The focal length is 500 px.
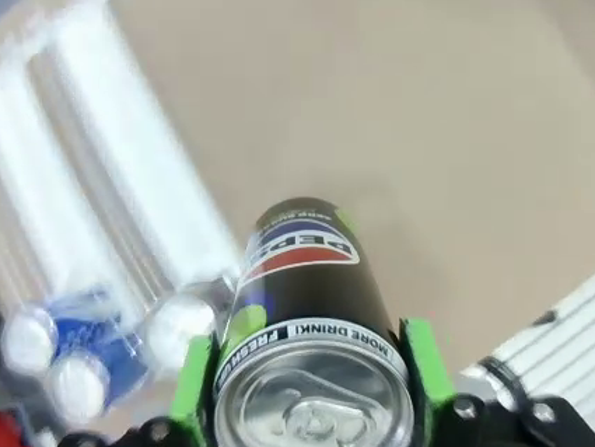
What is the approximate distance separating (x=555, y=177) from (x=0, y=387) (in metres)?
1.781

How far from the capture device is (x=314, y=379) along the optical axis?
0.390 feet

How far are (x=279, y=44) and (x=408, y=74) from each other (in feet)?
0.417

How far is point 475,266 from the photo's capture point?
454 mm

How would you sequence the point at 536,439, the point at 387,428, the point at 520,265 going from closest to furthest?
the point at 536,439
the point at 387,428
the point at 520,265

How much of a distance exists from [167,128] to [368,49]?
20.8cm

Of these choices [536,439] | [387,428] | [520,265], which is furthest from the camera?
[520,265]

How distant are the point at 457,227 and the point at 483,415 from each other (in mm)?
371

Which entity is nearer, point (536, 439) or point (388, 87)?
point (536, 439)

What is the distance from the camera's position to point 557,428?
93 mm

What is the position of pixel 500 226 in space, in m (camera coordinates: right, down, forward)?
(0.191, 0.003, 0.451)

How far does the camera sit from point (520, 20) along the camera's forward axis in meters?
0.446

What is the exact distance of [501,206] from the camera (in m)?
0.451

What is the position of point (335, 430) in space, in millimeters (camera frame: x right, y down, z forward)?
(10, 52, 121)

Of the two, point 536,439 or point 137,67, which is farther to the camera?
point 137,67

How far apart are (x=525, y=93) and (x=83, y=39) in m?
0.456

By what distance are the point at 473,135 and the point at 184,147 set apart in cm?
27.7

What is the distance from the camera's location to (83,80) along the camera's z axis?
48.2cm

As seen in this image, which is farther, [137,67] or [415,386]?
[137,67]

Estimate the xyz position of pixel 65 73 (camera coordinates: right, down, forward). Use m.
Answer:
(-0.248, -0.158, 0.485)

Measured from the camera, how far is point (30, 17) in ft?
1.609

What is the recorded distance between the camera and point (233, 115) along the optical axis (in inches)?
18.60

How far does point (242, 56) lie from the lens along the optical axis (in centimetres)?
47.1
